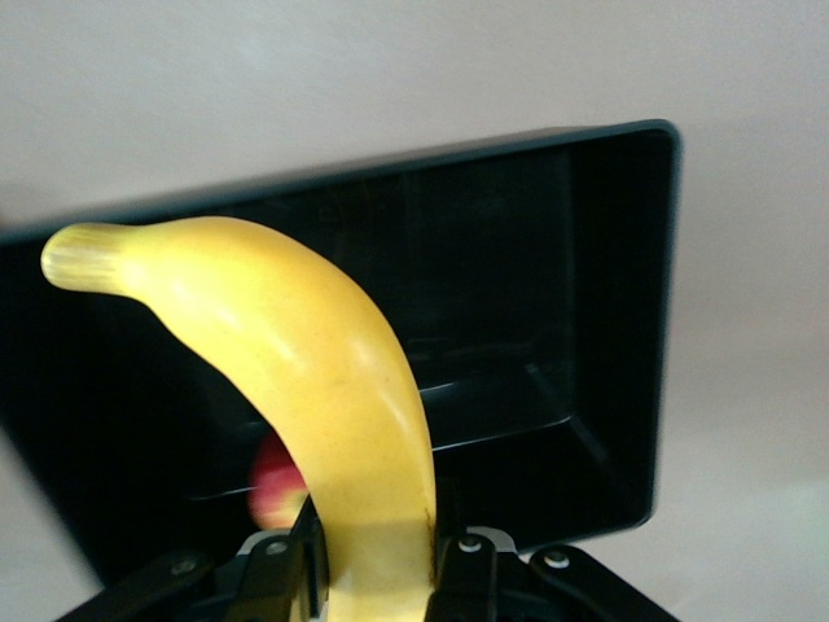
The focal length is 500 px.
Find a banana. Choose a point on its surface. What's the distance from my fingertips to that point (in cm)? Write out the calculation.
Where the fingertips would meet: pixel (387, 506), depth ≈ 16.4 cm
Banana: pixel (325, 390), depth ≈ 10.5 cm
Ahead = object depth − fingertip depth = 10.5 − 16.4 = -5.9 cm
Right of the fingertips ≈ -0.9 cm
Down from the fingertips ≈ -4.7 cm
Distance = √(ahead² + right² + down²) = √((-5.9)² + (-0.9)² + (-4.7)²) = 7.6 cm
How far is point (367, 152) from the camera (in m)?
0.292
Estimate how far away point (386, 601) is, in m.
0.133
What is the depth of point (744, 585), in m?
0.525
